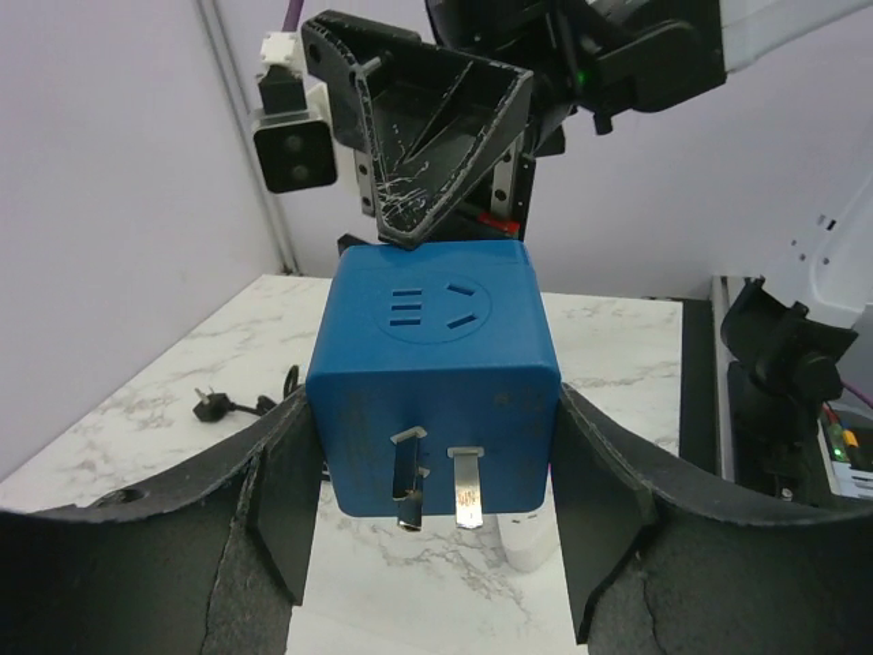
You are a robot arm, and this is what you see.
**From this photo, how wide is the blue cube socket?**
5.8 cm

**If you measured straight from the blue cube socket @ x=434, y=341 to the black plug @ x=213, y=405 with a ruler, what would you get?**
57.6 cm

